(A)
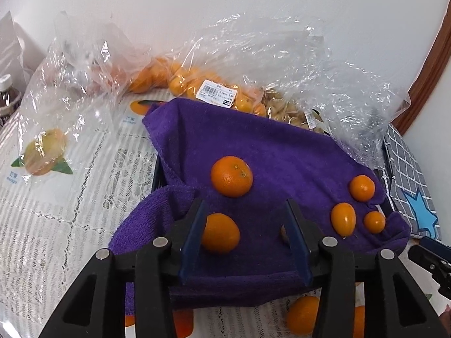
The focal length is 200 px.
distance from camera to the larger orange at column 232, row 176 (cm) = 18.4
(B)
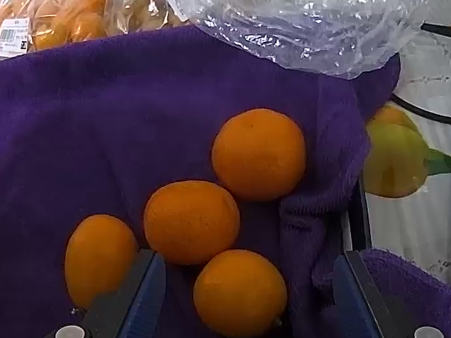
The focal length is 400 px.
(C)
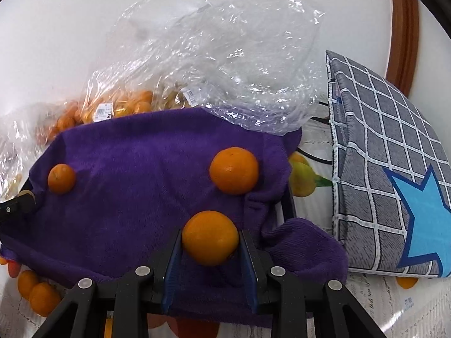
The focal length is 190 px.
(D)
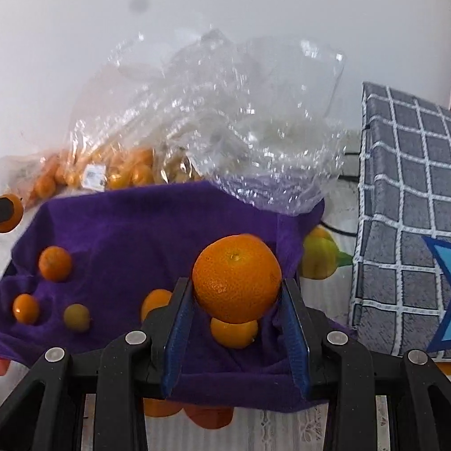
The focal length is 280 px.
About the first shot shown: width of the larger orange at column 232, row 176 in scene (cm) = 4.0
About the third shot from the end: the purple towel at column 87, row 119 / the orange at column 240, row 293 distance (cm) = 16.5
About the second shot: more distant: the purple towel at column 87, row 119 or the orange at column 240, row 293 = purple towel
